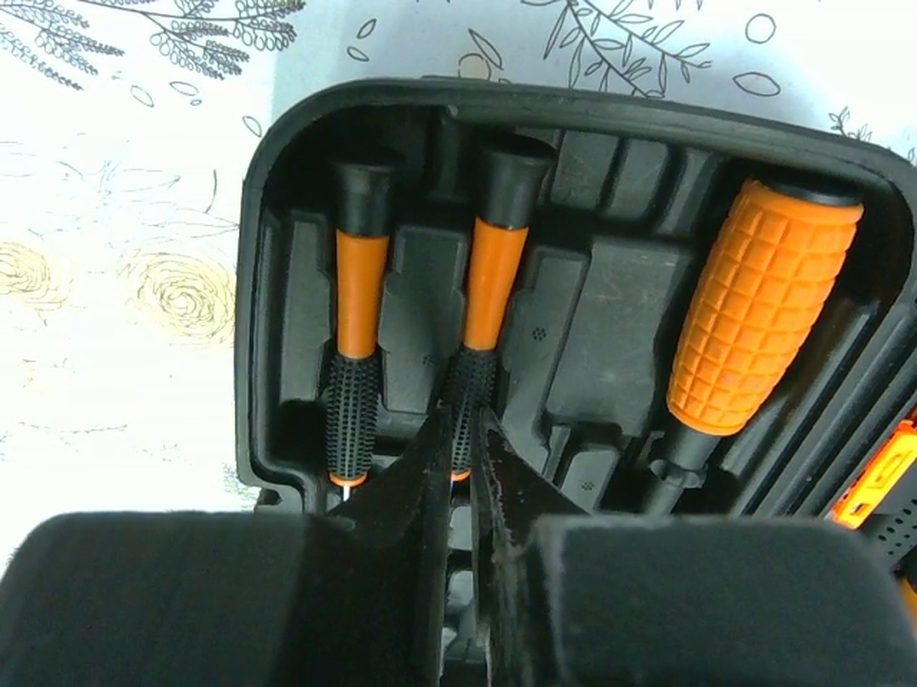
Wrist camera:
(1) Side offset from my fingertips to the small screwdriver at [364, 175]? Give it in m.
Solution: left by 0.019 m
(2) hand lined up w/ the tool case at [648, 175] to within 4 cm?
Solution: no
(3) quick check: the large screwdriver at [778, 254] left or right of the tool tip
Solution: right
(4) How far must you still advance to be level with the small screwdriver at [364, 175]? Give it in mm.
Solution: 15 mm
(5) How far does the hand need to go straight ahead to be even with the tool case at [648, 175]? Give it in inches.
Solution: 1.1 in
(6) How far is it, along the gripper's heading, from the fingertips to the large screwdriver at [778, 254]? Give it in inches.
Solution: 0.3 in
